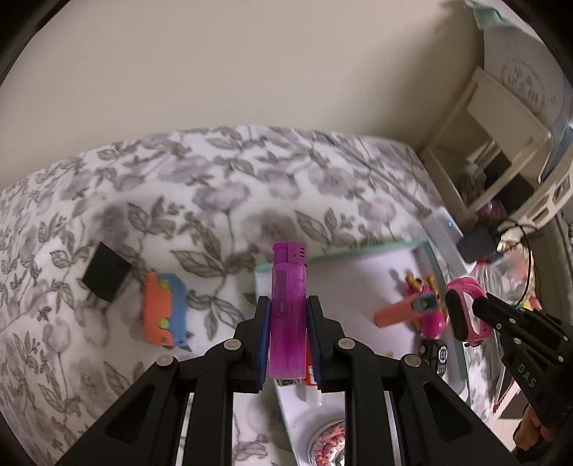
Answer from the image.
closest to cam between the spot at pixel 420,241 and the spot at pixel 218,138?
Answer:
spot at pixel 420,241
If I'm looking through this camera, how far away is the spot at pixel 228,158 (centimetres)? Just the number.
Answer:
29.0
The spot at pixel 325,93: more than 17 centimeters from the lens or not?
Answer:
Yes.
Straight-line distance, the spot at pixel 256,150 to the spot at pixel 218,138 (centimetres)? Just the number.
Answer:
6.8
Say which is nearer to the lens: the spot at pixel 159,225 or the spot at pixel 245,96.
Answer:
spot at pixel 159,225
i need the depth for the spot at pixel 256,150
(Unit: centimetres) Just the number.
Answer:
30.7
What is the Euclidean distance between the spot at pixel 159,225 and the spot at pixel 325,93 (centimetres)? Just the number.
Answer:
33.6
